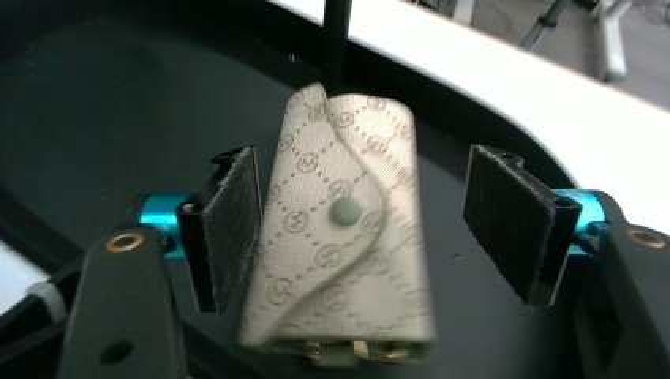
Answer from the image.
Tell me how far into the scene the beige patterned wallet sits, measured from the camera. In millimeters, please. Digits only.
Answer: 109
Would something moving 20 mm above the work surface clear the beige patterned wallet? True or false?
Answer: false
